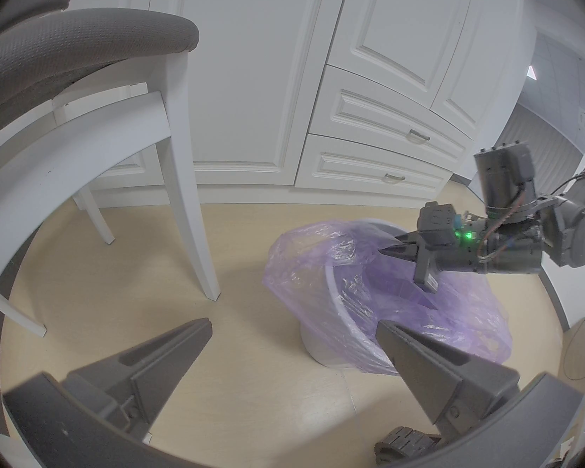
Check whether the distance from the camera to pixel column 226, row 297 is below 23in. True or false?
True
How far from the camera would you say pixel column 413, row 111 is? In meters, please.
Approx. 0.436m
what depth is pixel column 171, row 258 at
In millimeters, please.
Approx. 412mm
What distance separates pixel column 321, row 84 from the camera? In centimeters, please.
Approx. 36.0cm
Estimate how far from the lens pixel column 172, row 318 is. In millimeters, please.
Approx. 319mm
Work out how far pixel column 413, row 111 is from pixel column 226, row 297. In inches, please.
Approx. 29.3in
